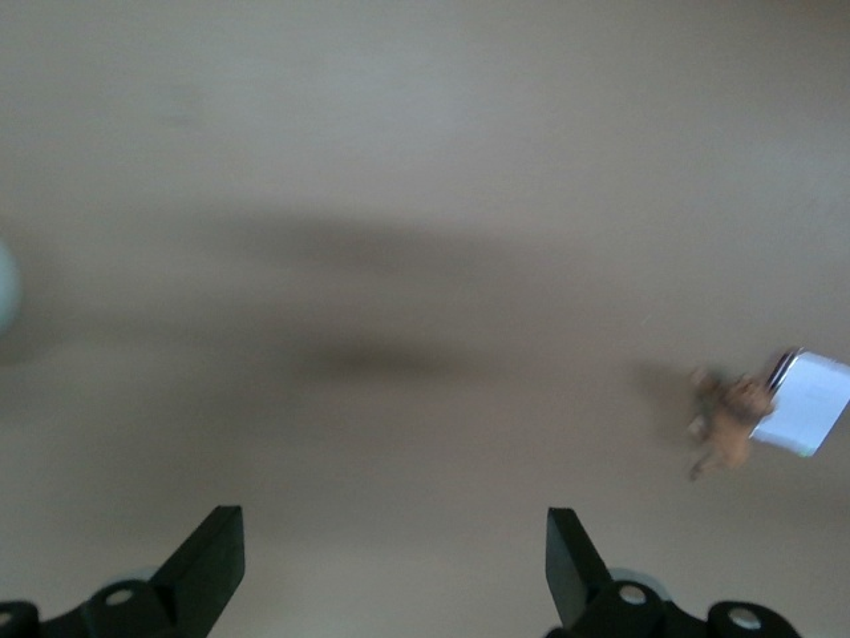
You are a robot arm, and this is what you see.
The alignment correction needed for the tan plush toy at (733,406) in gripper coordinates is 25.9 cm right and 2.6 cm down.
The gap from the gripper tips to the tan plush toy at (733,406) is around 36.2 cm.
